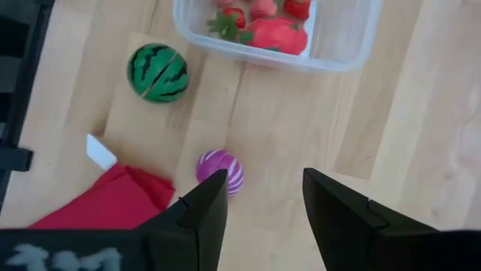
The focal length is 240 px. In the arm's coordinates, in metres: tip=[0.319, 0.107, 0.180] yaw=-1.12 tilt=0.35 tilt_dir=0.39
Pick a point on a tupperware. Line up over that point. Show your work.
Tupperware: at (331, 45)
Going straight down, the gripper lands at: (247, 149)
Error right in the picture ≈ 0.102 m
Error up in the picture ≈ 0.126 m
Picture right, in the arm's axes = (cos(yaw), sin(yaw)) = (cos(-1.12), sin(-1.12)) = (0.436, -0.900)
Picture up, in the arm's axes = (-sin(yaw), cos(yaw)) = (0.900, 0.436)
Move = error right × picture right + error up × picture up = 0.102 × (0.436, -0.900) + 0.126 × (0.900, 0.436) = (0.158, -0.037) m
Target = tip + move = (0.319, 0.107) + (0.158, -0.037) = (0.477, 0.070) m
Distance to move = √(0.158² + (-0.037)²) = 0.162 m
Lined up before the move (within 0.02 m)? 0.162 ≥ 0.02, so no
